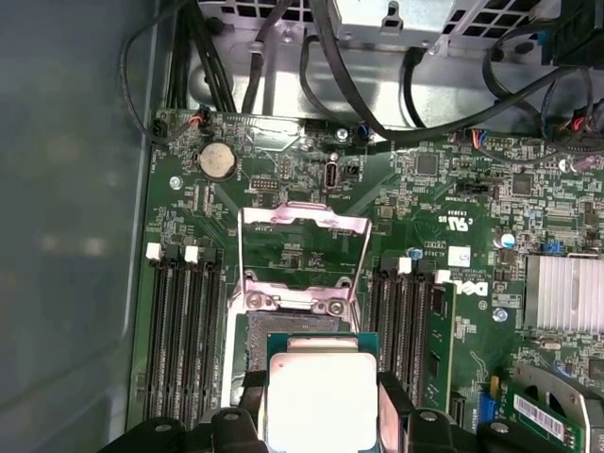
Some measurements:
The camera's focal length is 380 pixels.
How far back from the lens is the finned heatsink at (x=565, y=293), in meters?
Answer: 0.208
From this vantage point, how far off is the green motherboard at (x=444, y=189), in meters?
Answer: 0.221
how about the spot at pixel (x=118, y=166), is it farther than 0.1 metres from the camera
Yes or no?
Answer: Yes
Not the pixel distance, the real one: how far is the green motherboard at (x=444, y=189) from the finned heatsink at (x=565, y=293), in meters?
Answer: 0.089
